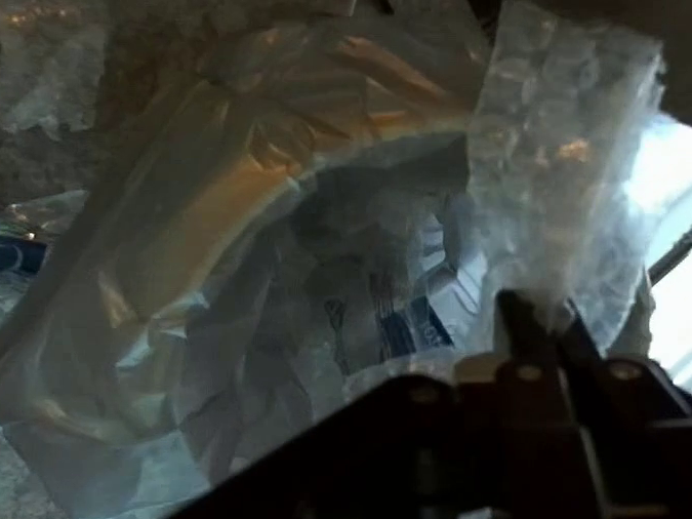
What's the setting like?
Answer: A dim, cluttered space
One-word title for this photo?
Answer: Packaging
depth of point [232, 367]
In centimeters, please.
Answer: Roughly 28 centimeters from the viewpoint.
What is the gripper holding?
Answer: Clear bubble wrap
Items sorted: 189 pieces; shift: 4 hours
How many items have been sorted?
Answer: 189 pieces have been sorted.
